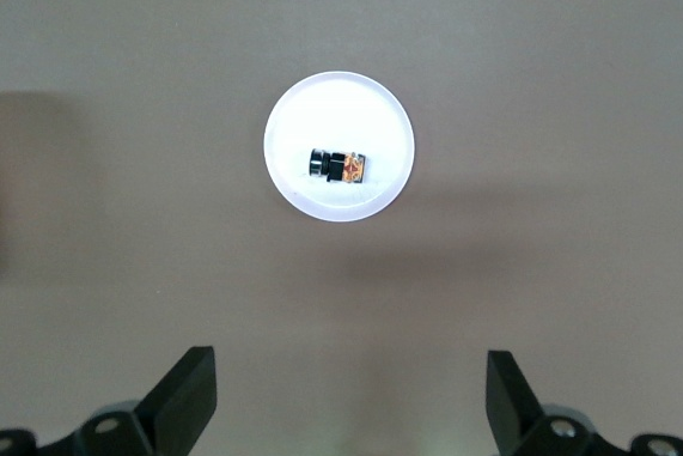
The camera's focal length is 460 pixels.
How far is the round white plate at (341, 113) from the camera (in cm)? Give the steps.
Physical size ≈ 18.5 cm
Opposite edges: (264, 146), (414, 146)
Size in pixels = 414 − 264 = 150 px
Distance from the camera = focal length × physical size ÷ size in pixels = 460 × 18.5 ÷ 150 = 56.7 cm
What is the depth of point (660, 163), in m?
0.584
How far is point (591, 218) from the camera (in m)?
0.600
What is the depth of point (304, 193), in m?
0.598
